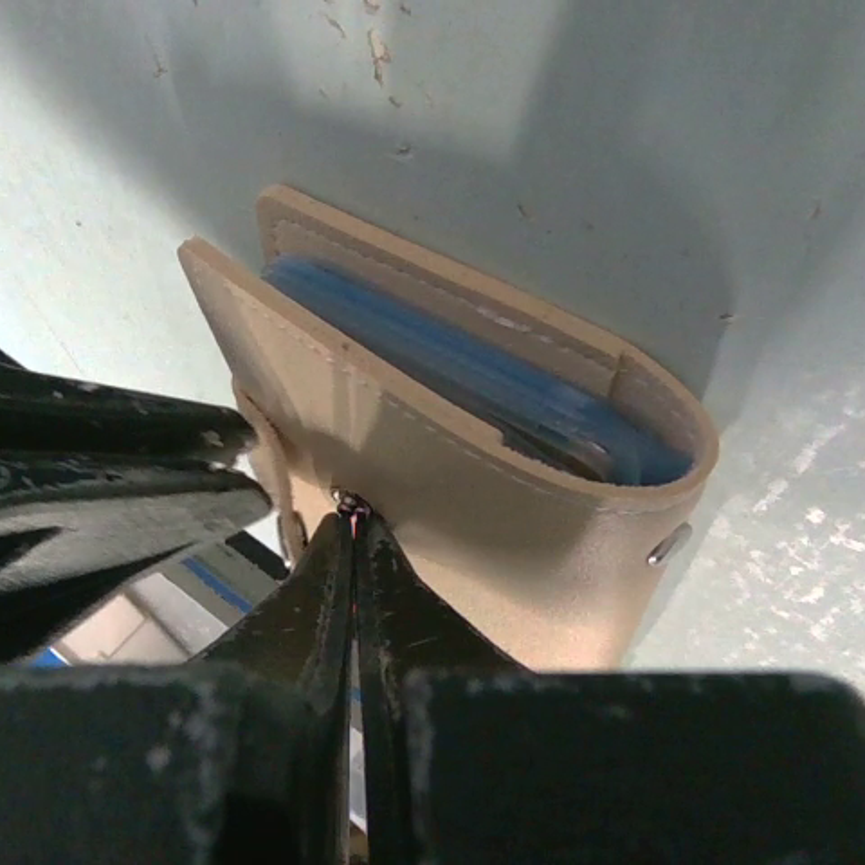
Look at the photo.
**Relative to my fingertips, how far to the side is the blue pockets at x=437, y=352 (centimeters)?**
Close to 1.1 centimeters right.

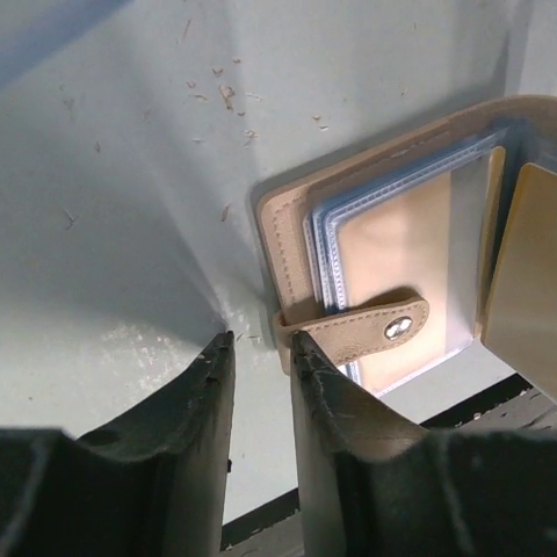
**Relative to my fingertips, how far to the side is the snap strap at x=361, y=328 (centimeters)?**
Close to 3.1 centimeters right.

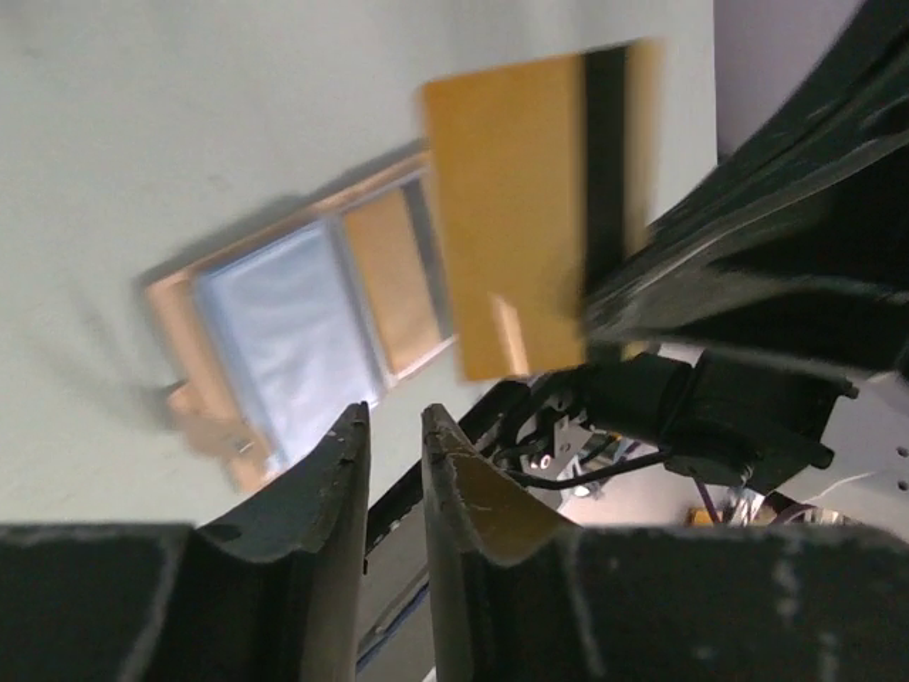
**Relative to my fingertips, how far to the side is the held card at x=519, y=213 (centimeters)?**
Close to 3.0 centimeters right.

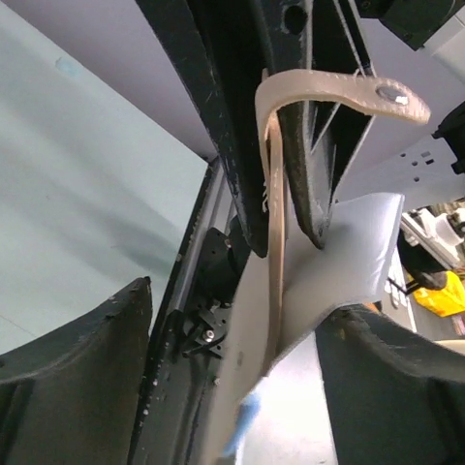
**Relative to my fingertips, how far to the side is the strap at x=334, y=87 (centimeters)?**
Close to 3.3 centimeters right.

